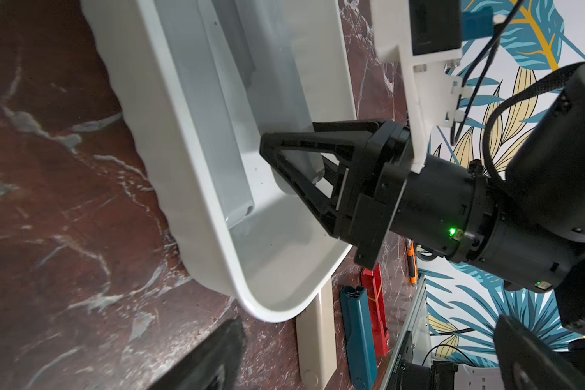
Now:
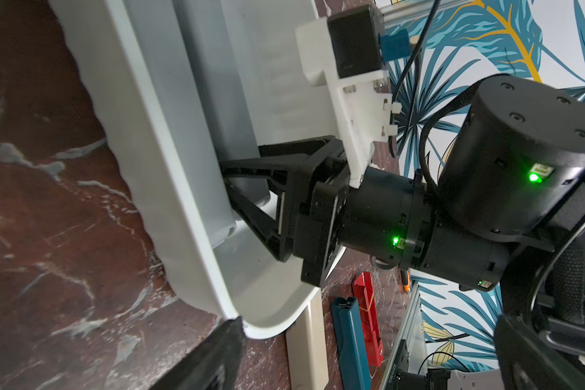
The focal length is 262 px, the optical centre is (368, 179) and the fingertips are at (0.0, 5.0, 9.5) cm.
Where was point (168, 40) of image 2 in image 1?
[186, 11]
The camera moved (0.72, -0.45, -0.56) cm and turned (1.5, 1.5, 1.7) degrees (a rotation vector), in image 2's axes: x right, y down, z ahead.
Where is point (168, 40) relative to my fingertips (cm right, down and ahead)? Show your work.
Match in image 1: (186, 11)
Lens distortion: small, but non-square pixels can throw off triangulation
Depth ~ 14.0 cm
Right of the camera ~ -10.7 cm
Down from the camera ~ -7.0 cm
Offset = (right, down, depth) - fingertips = (-10.7, -7.0, 14.0) - (0.0, 5.0, 9.5) = (-10.7, -12.0, 4.5) cm
Is that point where the fingertips would close? no
